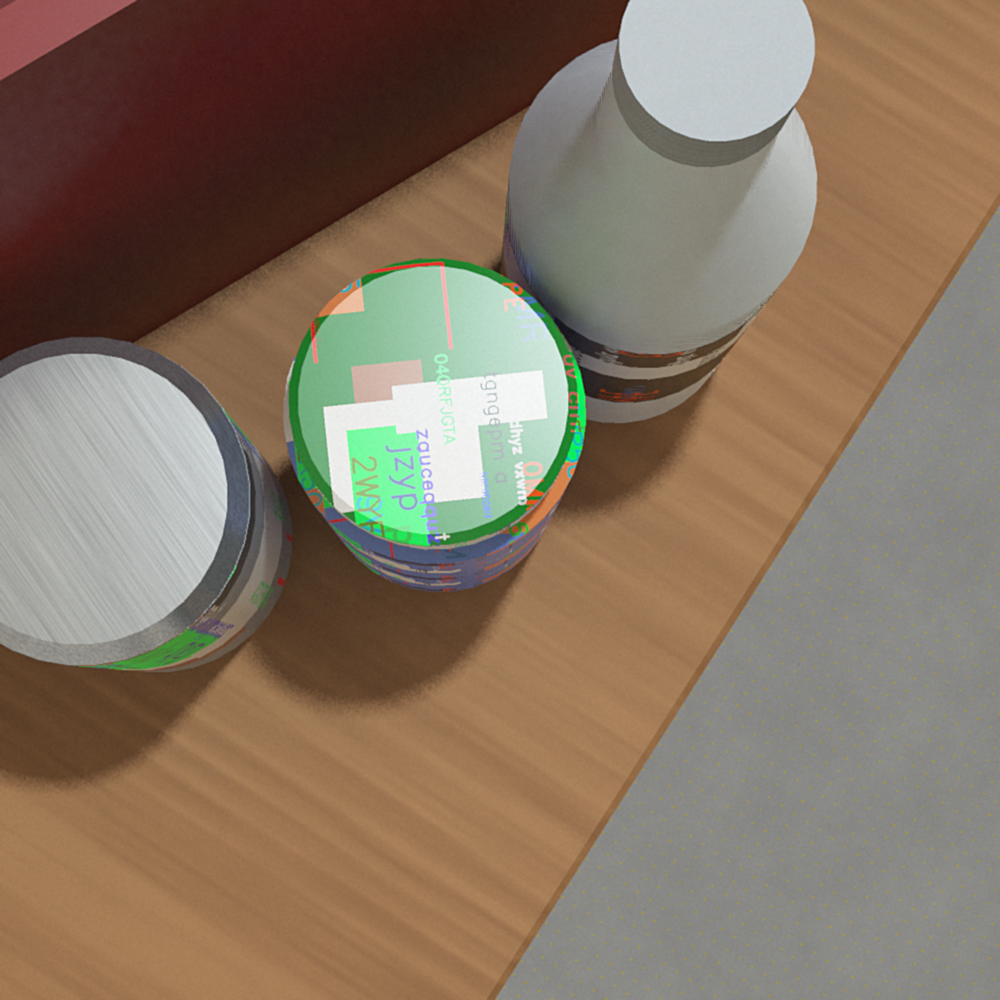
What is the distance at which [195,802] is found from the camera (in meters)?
0.562

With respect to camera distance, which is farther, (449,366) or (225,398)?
(225,398)

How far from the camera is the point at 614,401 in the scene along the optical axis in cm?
53.1

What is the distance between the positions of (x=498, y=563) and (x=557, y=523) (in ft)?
0.246

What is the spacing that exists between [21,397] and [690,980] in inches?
39.00

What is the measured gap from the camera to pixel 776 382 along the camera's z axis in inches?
22.58

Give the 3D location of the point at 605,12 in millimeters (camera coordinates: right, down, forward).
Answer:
(25, -116, 533)

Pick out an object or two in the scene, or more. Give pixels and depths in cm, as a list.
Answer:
- bottle [664, 194]: 38.2 cm
- jar [435, 421]: 42.7 cm

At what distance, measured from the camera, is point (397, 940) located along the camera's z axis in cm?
56.0

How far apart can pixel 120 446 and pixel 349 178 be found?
122 millimetres

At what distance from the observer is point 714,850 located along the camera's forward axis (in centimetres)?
137.1

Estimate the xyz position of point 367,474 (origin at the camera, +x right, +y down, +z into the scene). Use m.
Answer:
(-0.025, -0.005, 0.425)

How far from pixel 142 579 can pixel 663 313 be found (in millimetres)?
115

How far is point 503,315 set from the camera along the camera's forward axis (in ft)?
1.406

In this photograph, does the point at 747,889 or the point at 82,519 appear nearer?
the point at 82,519

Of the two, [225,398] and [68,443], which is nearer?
[68,443]

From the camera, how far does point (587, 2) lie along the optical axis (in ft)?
1.689

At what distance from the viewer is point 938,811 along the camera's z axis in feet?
4.512
